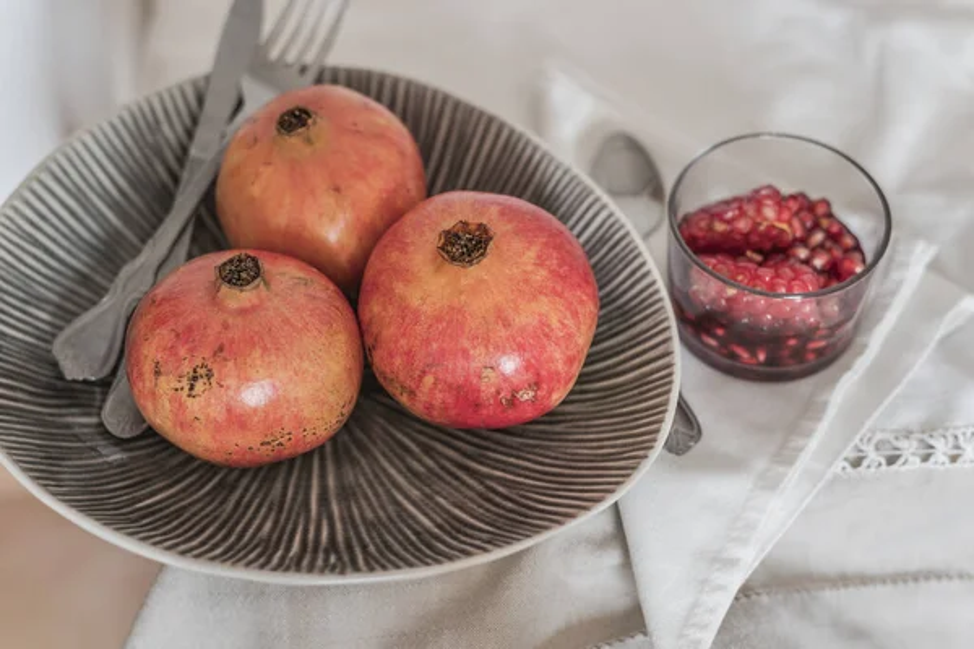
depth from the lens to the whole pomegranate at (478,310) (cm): 53.1
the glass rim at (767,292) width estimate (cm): 8.6
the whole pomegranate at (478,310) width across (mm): 80
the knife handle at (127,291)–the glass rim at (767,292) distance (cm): 23.7
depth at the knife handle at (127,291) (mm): 585
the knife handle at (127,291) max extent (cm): 9.9
